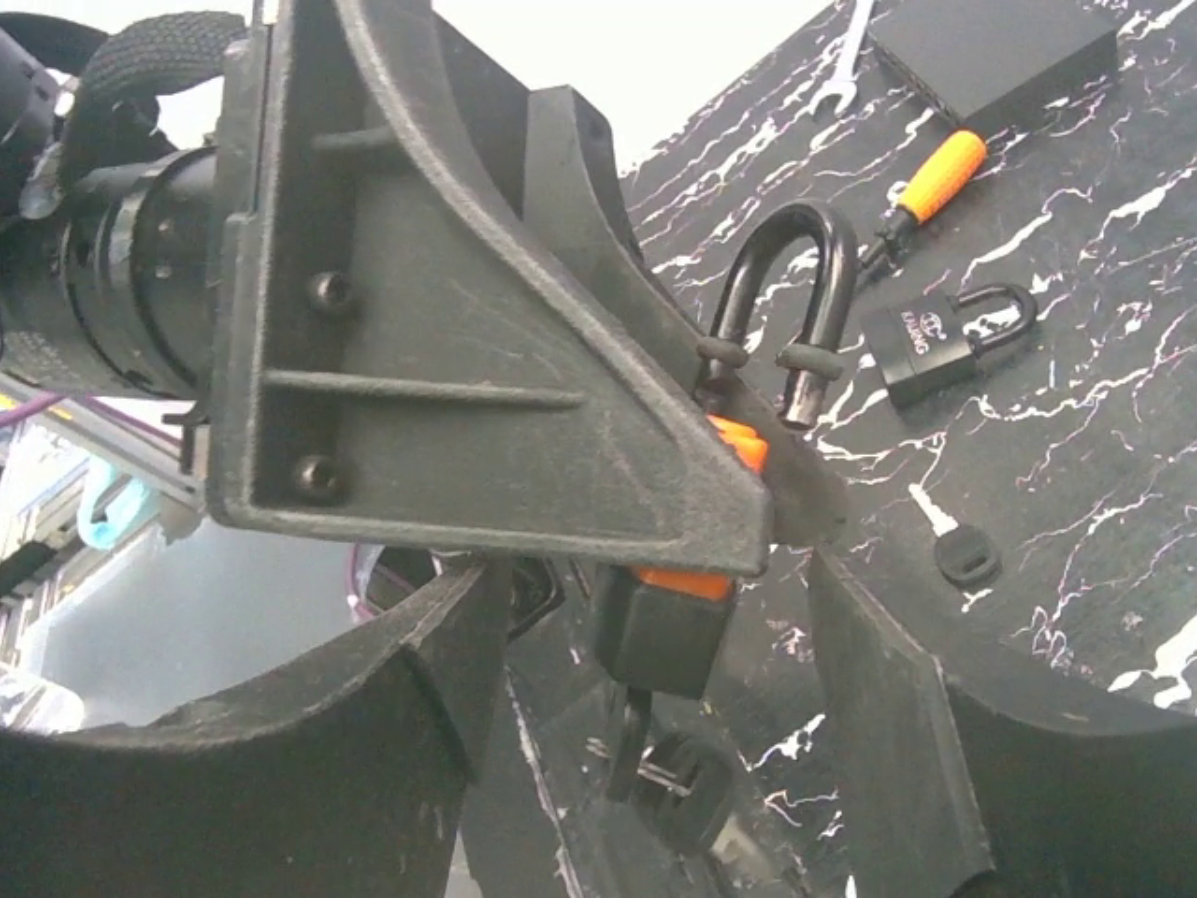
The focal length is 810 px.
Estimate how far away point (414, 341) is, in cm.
13.0
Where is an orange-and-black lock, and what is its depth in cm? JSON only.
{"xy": [666, 608], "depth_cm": 12.4}
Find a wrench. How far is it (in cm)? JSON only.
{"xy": [836, 88], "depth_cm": 61.6}
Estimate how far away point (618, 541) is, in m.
0.119
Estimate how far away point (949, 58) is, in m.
0.541
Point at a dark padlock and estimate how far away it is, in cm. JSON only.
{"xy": [924, 350], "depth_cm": 42.3}
